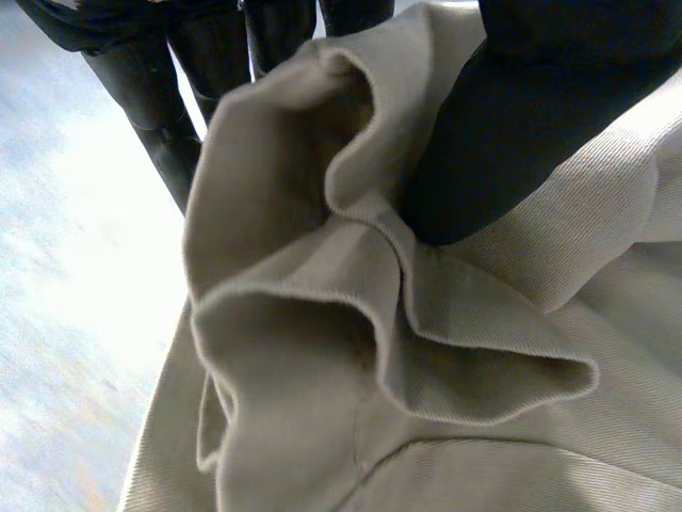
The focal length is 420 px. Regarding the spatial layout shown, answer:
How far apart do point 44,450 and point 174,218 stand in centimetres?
44.0

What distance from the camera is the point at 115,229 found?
31.72 inches

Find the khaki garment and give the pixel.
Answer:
(321, 373)

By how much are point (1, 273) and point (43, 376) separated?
0.21 metres

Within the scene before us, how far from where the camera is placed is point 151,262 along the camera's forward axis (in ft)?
2.60

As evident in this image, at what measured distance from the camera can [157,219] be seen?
2.728 feet

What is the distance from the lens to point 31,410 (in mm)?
653

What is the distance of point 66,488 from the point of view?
2.023 feet

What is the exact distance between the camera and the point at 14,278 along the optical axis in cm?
73.6

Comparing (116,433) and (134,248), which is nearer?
(116,433)

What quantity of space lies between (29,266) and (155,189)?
0.26 metres

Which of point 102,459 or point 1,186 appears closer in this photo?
point 102,459

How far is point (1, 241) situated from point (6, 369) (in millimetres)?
244

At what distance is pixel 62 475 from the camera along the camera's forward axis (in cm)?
62.3

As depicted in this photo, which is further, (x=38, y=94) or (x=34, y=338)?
(x=38, y=94)

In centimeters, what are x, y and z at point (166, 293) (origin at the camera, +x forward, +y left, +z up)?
(77.6, 32.6, -6.4)

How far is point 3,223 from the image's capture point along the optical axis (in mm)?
776

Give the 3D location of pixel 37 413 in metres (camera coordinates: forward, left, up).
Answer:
(0.652, 0.478, -0.242)
